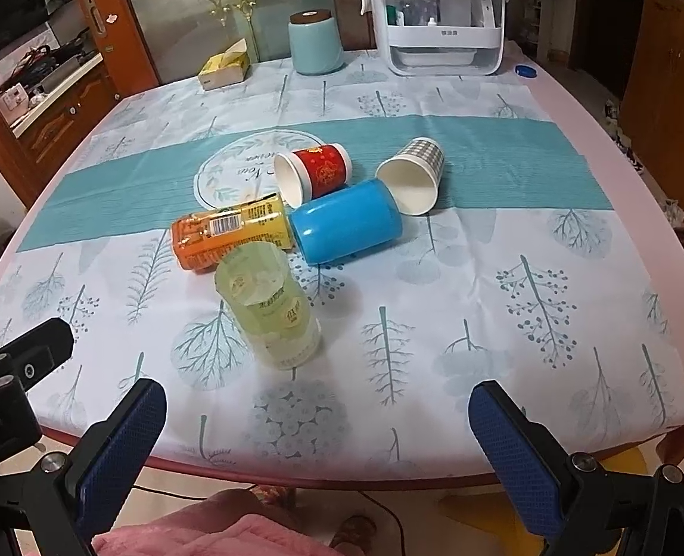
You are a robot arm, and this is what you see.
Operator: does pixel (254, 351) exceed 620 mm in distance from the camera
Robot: no
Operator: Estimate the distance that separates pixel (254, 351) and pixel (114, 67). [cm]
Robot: around 108.6 cm
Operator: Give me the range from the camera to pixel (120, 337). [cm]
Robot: around 37.7 cm
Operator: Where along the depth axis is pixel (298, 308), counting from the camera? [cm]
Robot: around 29.0 cm
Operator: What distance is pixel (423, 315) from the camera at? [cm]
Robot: around 35.9 cm
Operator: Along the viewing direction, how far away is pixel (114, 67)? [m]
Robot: around 0.837 m
